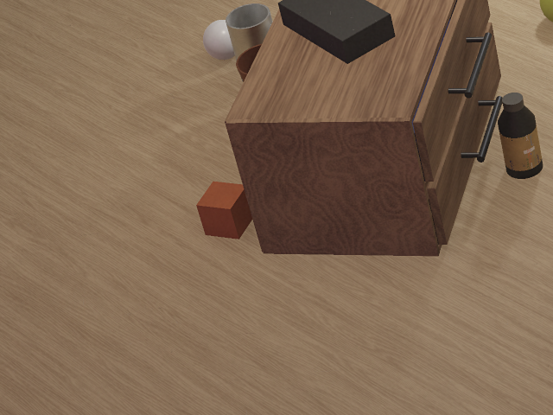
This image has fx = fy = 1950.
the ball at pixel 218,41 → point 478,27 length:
0.51 m
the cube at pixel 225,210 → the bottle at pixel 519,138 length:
0.44 m
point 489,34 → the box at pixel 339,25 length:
0.23 m
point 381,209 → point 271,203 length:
0.16 m
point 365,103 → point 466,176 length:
0.26 m
